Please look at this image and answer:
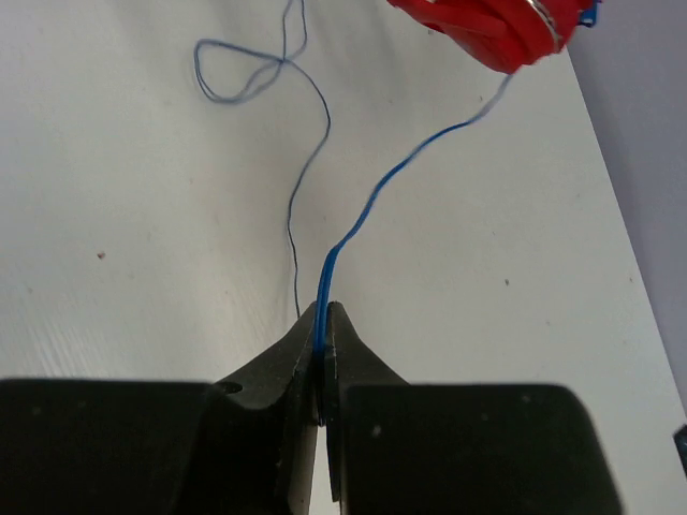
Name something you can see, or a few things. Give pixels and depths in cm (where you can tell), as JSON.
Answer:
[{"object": "thin blue cord", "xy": [368, 205]}, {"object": "earcup", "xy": [483, 26], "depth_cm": 23.2}]

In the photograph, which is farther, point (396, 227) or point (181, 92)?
point (396, 227)

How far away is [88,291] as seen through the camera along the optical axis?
0.30m

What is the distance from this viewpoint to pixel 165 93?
337 millimetres

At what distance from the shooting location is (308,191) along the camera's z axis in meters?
0.38

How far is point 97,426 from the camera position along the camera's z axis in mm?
32

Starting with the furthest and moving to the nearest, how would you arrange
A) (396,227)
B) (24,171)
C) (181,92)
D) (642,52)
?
(642,52), (396,227), (181,92), (24,171)

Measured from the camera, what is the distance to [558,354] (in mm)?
475

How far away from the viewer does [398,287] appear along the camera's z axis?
403mm

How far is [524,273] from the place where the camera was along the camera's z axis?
46.4 cm

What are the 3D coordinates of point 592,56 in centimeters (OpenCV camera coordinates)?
(30.7, -25.7, 51.4)

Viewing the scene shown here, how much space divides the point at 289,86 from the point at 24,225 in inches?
9.31

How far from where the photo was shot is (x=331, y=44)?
0.40m

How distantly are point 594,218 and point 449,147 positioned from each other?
0.728 feet

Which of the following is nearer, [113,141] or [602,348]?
[113,141]

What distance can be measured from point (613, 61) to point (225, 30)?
0.45 metres

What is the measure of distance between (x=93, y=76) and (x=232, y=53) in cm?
11.1

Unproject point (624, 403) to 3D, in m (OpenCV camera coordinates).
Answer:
(0.343, 0.172, 0.509)
